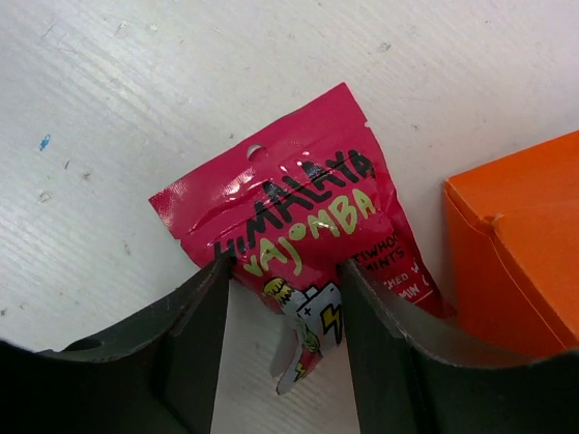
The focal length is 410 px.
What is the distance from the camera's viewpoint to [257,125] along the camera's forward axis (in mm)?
156

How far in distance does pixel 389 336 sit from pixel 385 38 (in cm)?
12.6

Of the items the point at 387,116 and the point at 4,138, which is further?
the point at 387,116

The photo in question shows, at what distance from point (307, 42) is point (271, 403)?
0.144 m

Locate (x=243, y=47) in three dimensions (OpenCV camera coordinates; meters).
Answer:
(-0.017, -0.063, 0.152)

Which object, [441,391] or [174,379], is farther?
[174,379]

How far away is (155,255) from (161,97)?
2.28 inches

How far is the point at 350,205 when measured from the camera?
13.9cm

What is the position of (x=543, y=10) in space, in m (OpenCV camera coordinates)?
(0.109, -0.088, 0.174)

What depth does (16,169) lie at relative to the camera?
0.141 metres

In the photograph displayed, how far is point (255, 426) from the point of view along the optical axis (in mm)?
165

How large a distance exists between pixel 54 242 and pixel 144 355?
10.2cm

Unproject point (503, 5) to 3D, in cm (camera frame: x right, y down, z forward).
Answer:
(9.0, -8.9, 17.0)

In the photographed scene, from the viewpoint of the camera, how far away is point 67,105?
14.3 centimetres

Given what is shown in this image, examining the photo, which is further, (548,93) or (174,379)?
(548,93)

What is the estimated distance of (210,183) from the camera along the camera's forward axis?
147mm

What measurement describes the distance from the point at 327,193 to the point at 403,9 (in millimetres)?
85

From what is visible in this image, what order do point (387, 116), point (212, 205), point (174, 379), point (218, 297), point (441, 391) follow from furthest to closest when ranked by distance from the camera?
point (387, 116), point (212, 205), point (218, 297), point (174, 379), point (441, 391)

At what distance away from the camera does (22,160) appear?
14.1 cm

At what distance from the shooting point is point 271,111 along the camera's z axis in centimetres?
15.6

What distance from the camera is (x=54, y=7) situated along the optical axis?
0.458 feet

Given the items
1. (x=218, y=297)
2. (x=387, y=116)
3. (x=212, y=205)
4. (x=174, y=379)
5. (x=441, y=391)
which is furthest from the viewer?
(x=387, y=116)

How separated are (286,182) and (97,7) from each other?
3.56 inches
